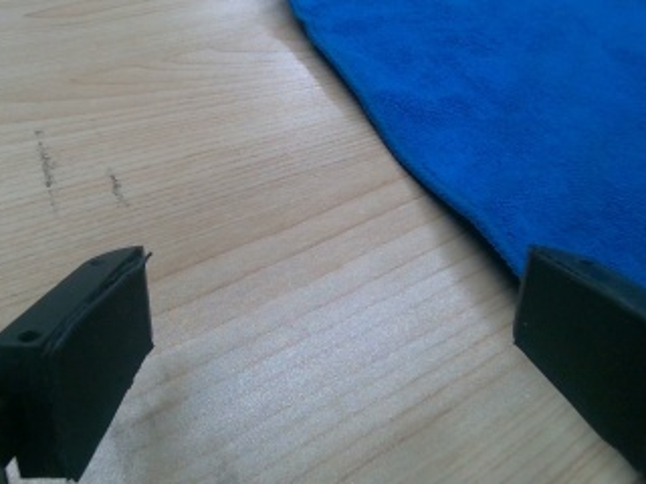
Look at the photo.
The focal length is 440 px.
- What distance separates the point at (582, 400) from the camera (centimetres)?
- 8.4 centimetres
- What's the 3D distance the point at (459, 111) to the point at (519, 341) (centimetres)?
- 12.5 centimetres
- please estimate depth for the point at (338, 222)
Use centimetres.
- 15.5 centimetres
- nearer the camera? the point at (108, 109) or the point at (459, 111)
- The point at (108, 109)
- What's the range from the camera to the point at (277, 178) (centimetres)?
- 16.2 centimetres
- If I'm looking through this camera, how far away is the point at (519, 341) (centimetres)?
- 10.1 centimetres
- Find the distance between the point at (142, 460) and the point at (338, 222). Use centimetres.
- 9.4 centimetres
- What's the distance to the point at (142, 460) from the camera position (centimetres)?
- 10.5 centimetres
